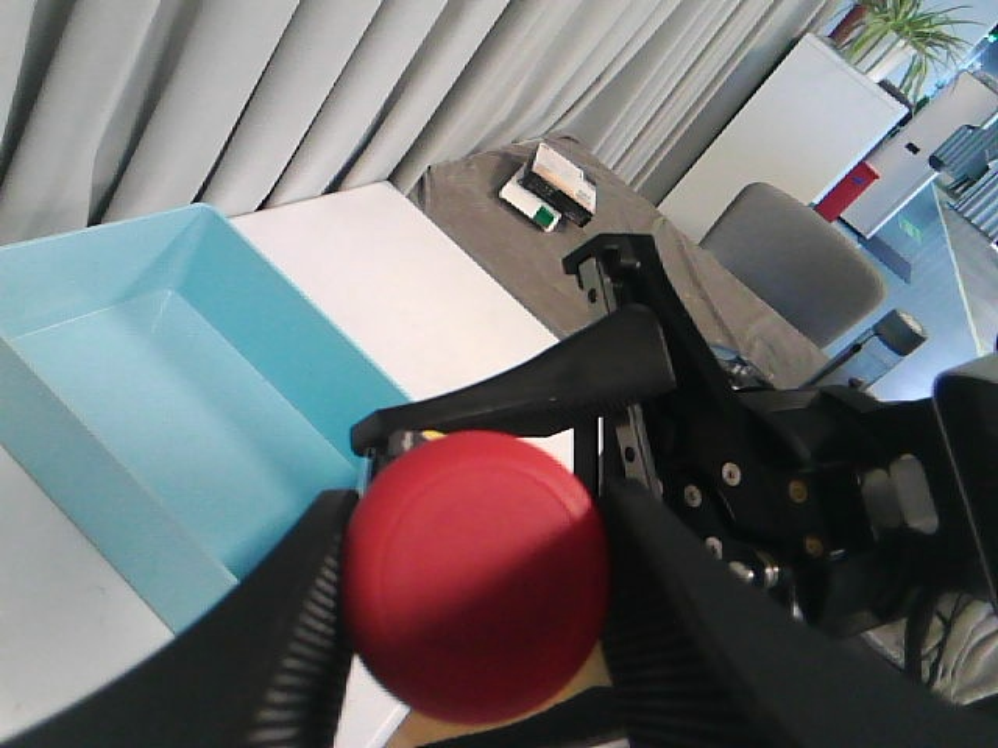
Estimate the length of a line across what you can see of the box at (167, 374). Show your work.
True size ≈ 25.2 cm
Edges: (44, 488), (278, 273)
Apparent size = √((278 − 44)² + (488 − 273)²) = 318 px
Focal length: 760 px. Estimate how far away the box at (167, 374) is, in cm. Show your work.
Depth = focal length × true size / apparent size = 760 × 25.2 / 318 = 60.2 cm
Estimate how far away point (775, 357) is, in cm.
153.9
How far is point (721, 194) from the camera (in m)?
2.45
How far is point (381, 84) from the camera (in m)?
0.88
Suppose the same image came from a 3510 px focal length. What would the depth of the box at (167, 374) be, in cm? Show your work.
Depth = focal length × true size / apparent size = 3510 × 25.2 / 318 = 278.2 cm
